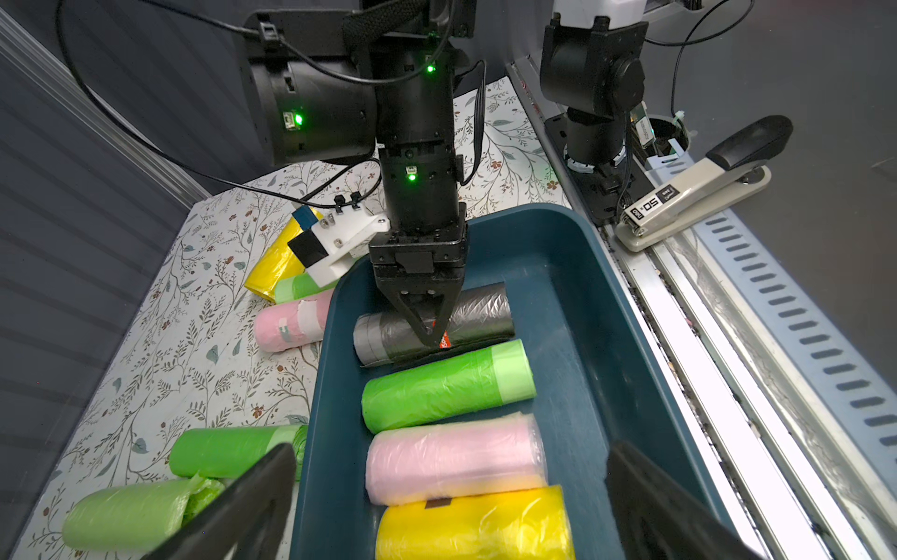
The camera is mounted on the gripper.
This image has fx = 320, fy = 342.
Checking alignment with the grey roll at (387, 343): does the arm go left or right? left
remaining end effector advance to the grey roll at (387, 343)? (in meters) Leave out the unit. 0.166
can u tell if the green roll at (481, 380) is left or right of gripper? right
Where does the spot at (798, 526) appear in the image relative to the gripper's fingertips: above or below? below
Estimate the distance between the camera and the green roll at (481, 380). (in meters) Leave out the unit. 0.248
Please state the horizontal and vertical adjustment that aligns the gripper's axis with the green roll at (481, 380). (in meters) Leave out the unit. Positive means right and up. (0.026, -0.091)
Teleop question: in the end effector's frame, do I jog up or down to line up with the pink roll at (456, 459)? down
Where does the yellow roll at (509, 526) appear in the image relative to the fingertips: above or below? below
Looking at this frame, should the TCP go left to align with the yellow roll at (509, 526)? no
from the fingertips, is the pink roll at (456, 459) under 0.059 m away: no
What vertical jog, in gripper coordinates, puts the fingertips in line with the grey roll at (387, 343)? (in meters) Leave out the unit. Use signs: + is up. -0.089
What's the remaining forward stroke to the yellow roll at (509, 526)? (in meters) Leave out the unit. 0.045
